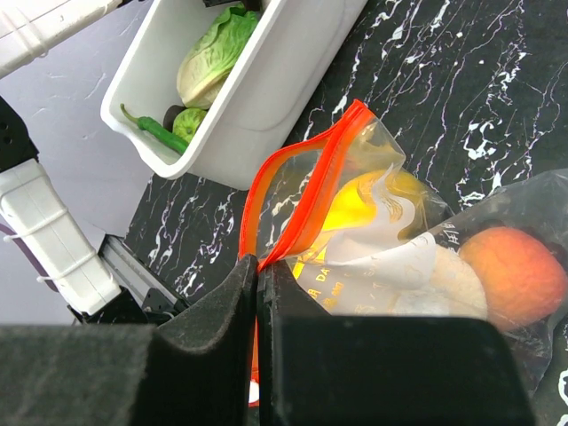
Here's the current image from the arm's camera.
What's the distance to the spot at pixel (106, 42) from the camera position in cm? Roughly is fine. Don't use digits.
sixty-eight centimetres

From where this photo was taken, how far away is the spot at pixel (233, 361) in cm? Roughly is fine. Don't use digits.
eight centimetres

Please identify which of the spot at pixel (330, 123) and the spot at pixel (209, 209) is nearest the camera.
the spot at pixel (330, 123)

Need depth of the spot at pixel (169, 238) from the camera. In cm, please. Roughly is fine. Don't use digits.
sixty-six centimetres

Need the closer of the spot at pixel (59, 377) and the spot at pixel (235, 379) to the camera.
the spot at pixel (59, 377)

